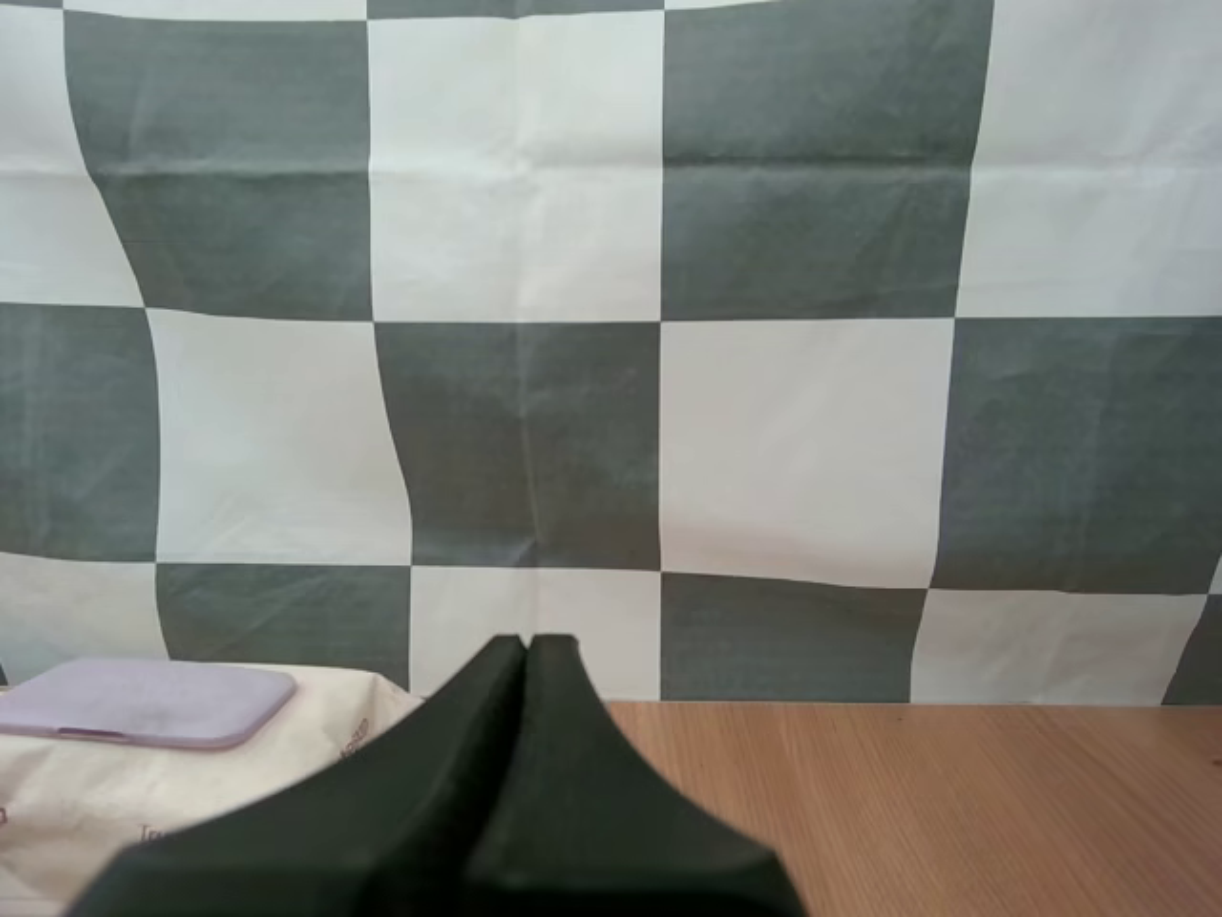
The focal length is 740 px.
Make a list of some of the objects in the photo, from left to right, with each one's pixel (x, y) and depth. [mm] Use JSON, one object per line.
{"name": "white wet wipes package", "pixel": [67, 807], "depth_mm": 274}
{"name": "checkered cloth", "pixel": [850, 350], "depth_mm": 395}

